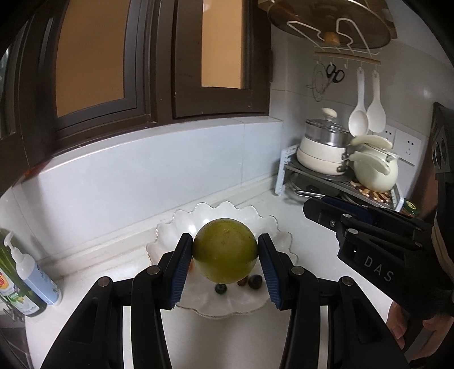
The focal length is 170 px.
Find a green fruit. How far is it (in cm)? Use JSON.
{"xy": [224, 246], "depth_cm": 10.2}
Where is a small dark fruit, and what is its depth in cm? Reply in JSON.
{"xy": [256, 280], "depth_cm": 28.9}
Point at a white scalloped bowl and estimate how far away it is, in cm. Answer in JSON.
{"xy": [199, 296], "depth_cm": 27.6}
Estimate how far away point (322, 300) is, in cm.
6.1
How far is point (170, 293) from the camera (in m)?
0.066
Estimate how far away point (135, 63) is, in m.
0.317
